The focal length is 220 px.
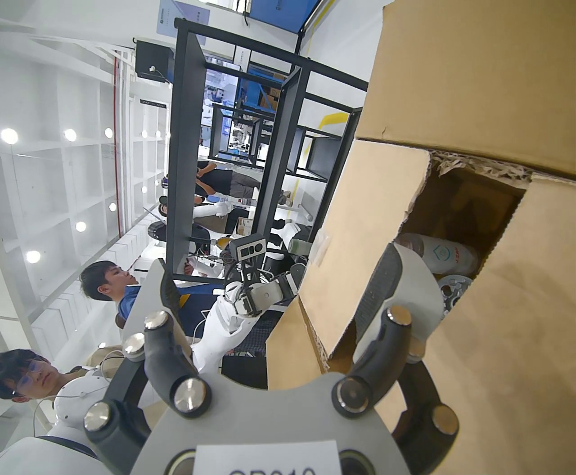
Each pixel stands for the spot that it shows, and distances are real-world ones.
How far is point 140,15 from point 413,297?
164.96 inches

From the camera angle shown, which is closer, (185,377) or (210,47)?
(185,377)

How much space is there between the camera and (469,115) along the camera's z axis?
108mm

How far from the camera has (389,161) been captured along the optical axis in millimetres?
174

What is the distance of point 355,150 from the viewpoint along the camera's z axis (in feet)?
0.751

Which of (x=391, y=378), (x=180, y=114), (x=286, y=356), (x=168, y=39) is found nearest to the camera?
(x=391, y=378)

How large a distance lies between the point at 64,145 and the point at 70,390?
4.056 m

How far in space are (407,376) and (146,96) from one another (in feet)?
16.494

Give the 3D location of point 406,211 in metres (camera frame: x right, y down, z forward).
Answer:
(0.085, -0.017, 0.149)

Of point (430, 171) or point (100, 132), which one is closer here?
point (430, 171)

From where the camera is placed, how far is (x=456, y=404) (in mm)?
102

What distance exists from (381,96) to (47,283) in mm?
4527

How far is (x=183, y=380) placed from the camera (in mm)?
61

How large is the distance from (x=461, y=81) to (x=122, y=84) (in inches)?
194.33

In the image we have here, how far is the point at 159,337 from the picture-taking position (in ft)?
0.232

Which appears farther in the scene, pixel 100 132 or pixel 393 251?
pixel 100 132

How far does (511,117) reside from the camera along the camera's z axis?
8.8 centimetres

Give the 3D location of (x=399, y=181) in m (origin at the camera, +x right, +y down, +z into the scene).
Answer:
(0.087, -0.041, 0.159)

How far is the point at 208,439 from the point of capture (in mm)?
48

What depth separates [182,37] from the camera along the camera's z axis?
502 millimetres

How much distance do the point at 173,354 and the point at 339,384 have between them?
0.050 metres

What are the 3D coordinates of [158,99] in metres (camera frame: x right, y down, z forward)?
(-2.253, -2.444, 3.706)

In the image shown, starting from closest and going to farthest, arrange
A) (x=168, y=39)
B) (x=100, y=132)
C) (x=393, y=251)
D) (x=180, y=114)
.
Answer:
(x=393, y=251) < (x=180, y=114) < (x=168, y=39) < (x=100, y=132)
